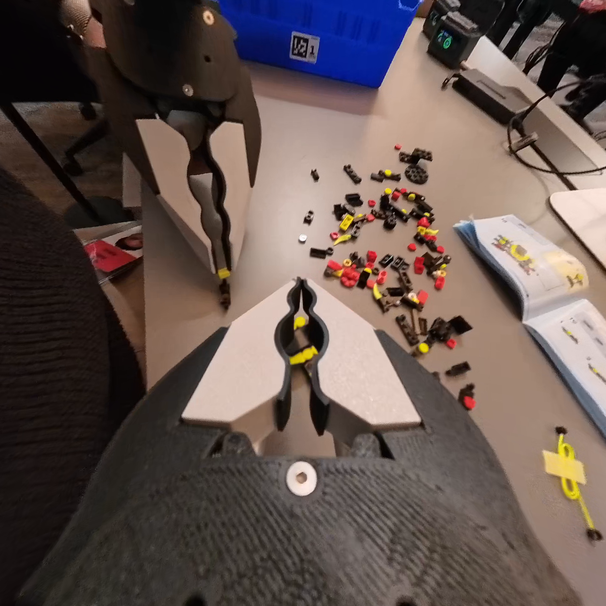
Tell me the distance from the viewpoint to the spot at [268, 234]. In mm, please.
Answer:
253 mm
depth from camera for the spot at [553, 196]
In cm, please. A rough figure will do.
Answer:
36 cm
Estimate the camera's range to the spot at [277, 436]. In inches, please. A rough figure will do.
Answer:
7 in
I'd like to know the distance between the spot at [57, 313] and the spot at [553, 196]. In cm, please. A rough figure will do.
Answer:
57 cm
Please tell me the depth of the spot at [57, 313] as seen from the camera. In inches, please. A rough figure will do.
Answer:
6 in
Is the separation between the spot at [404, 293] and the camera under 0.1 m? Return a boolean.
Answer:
false
